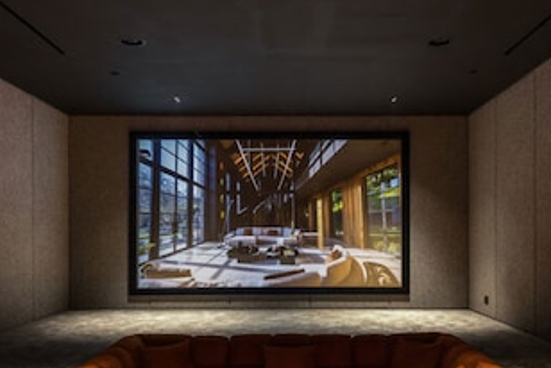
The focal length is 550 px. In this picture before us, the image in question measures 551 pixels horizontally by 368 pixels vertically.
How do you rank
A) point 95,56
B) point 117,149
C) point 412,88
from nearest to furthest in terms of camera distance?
point 95,56, point 412,88, point 117,149

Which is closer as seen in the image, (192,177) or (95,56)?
(95,56)

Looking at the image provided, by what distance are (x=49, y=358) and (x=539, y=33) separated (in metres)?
5.88

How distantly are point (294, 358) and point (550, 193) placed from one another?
4508 millimetres

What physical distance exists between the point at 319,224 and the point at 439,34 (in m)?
4.40

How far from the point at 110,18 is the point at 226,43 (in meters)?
1.22

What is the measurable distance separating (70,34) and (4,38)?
0.72m

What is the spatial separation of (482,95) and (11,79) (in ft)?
21.2

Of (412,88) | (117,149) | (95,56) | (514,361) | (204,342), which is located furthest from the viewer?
(117,149)

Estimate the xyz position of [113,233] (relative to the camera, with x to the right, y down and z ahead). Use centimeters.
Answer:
(-272, 84, 909)

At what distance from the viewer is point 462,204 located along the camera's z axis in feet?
30.2

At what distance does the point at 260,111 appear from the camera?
29.4 feet

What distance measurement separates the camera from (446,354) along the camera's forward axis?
314cm

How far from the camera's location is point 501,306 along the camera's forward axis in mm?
7680

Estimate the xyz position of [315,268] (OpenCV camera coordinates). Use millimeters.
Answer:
(678, 1462, 9218)

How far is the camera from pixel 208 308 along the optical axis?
28.8 ft

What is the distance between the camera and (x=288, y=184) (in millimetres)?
9327

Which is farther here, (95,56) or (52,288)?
(52,288)

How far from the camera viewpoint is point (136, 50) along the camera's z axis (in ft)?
20.2

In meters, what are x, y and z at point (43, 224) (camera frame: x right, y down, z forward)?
(-3.49, 0.62, 8.14)

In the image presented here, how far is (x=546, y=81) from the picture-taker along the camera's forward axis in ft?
21.8

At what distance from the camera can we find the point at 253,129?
30.4 feet

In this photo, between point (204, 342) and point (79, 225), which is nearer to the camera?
point (204, 342)
